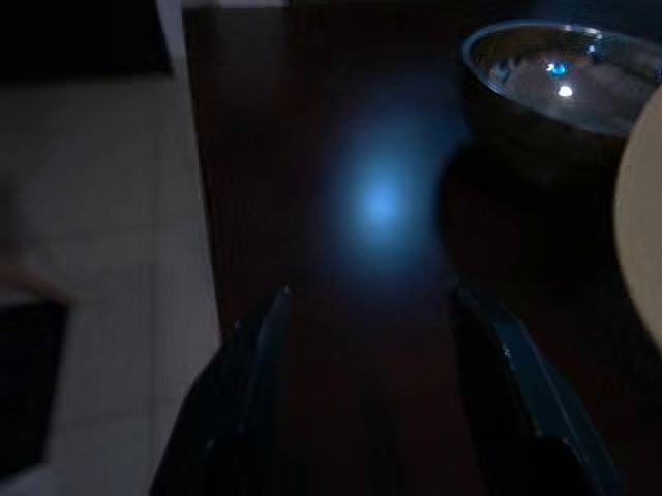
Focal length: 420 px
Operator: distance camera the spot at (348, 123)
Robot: Close to 31.1 cm.
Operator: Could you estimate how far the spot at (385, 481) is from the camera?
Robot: I'd say 14.1 cm.
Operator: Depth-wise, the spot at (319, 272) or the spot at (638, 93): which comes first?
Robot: The closer one is the spot at (319, 272).
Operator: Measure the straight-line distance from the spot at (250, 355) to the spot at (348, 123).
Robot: Roughly 25.7 cm in a straight line.
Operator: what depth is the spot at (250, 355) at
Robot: It's about 8.1 cm away.
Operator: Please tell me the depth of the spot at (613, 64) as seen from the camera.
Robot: Around 28.4 cm.
